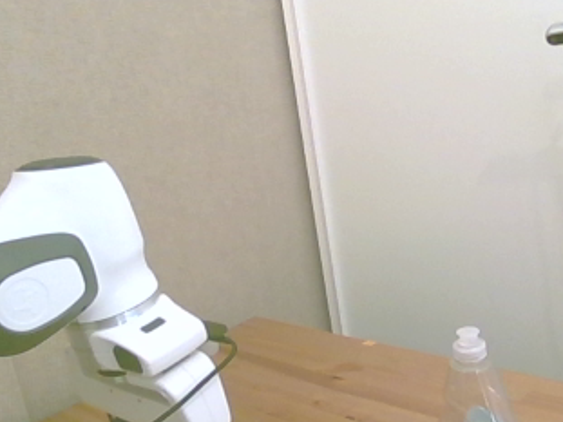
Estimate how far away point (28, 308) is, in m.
0.504
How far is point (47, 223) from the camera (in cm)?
52.8
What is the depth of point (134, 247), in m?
0.584
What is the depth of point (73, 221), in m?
0.543
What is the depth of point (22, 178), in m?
0.535
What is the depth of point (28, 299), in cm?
50.3
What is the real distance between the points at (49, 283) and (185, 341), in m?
0.114
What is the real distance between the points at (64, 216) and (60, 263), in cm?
4.0
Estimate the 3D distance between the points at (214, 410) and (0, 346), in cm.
17.0
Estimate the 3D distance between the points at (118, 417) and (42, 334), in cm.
19.1
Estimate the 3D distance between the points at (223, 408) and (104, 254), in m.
0.159
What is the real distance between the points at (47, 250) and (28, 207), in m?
0.040
